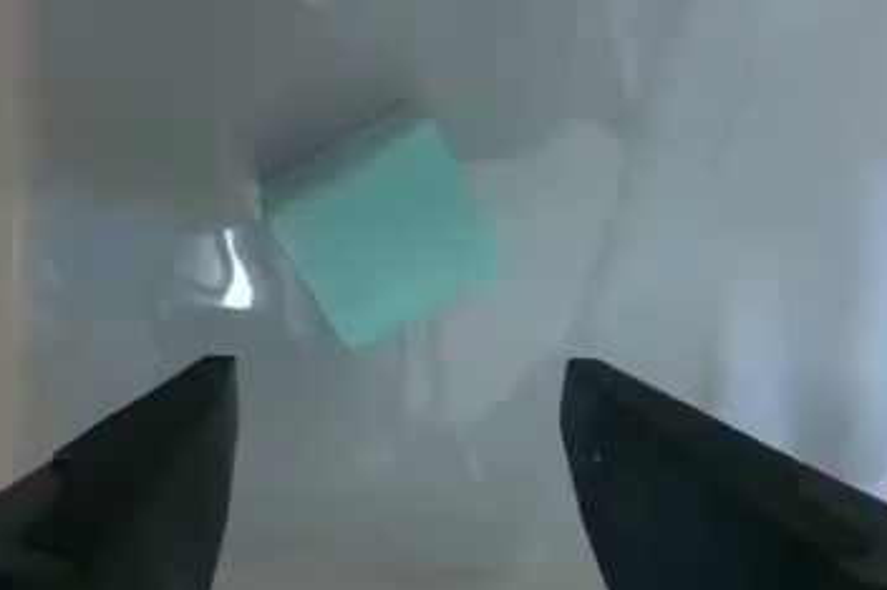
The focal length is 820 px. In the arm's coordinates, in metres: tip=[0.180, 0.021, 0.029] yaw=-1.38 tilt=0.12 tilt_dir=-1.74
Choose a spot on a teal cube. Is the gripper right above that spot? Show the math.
Teal cube: at (384, 225)
Spot straight below the gripper: (386, 316)
Offset right in the picture ≈ 0.000 m
Offset up in the picture ≈ 0.015 m
Picture right, in the arm's axes = (cos(yaw), sin(yaw)) = (cos(-1.38), sin(-1.38)) = (0.190, -0.982)
Picture up, in the arm's axes = (-sin(yaw), cos(yaw)) = (0.982, 0.190)
Move = offset right * picture right + offset up * picture up = 0.000 * (0.190, -0.982) + 0.015 * (0.982, 0.190) = (0.015, 0.003) m
Target = tip + move = (0.180, 0.021) + (0.015, 0.003) = (0.195, 0.024) m
Length of the move = sqrt(0.015^2 + 0.003^2) = 0.015 m
Lined up (within 0.02 m)? 0.015 < 0.02, so yes
